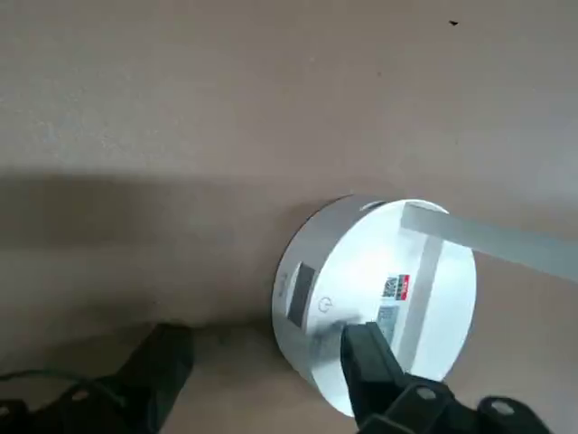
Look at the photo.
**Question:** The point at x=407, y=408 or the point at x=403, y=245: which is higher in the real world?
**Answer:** point at x=407, y=408

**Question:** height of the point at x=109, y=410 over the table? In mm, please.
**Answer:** 73

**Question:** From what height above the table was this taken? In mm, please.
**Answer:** 163

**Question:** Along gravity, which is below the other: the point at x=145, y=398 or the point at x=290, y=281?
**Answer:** point at x=290, y=281

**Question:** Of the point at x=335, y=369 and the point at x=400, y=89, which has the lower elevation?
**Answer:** point at x=400, y=89

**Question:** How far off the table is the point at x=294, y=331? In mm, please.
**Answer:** 25

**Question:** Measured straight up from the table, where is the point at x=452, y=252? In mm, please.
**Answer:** 37

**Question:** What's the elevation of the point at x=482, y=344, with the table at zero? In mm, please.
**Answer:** 0

